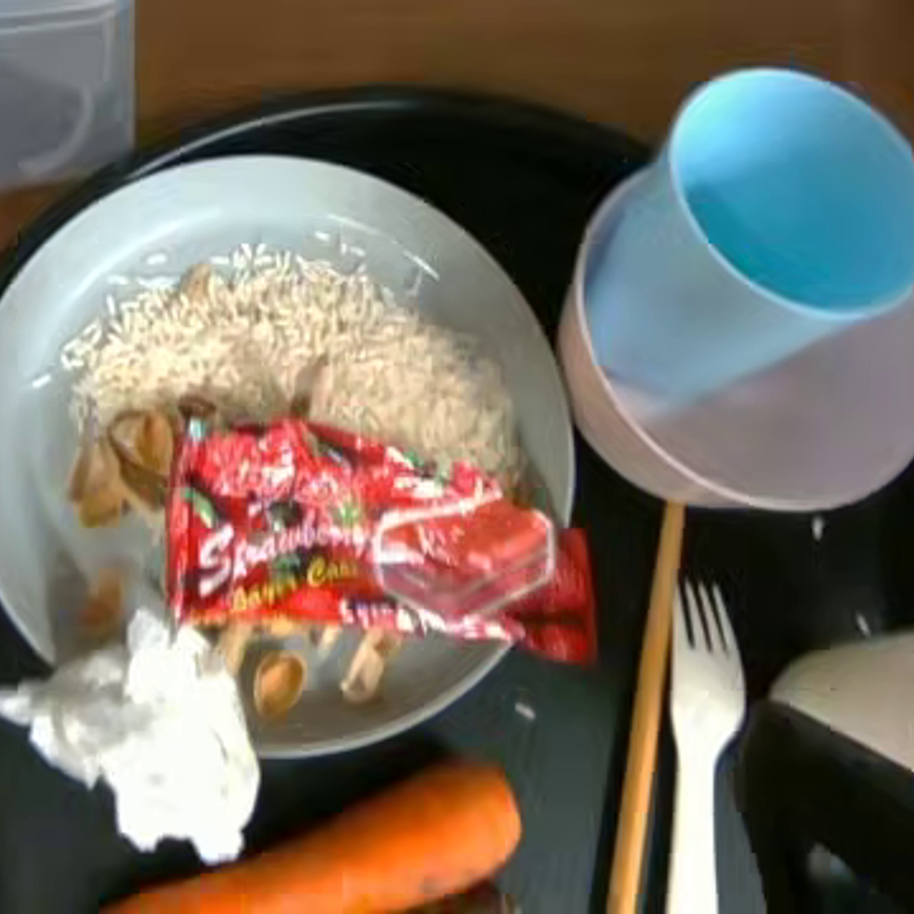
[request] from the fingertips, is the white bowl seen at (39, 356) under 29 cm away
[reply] yes
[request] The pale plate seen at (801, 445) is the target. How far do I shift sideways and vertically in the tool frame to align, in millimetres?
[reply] right 157 mm, down 48 mm
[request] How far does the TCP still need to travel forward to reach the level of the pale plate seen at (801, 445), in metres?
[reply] approx. 0.184 m
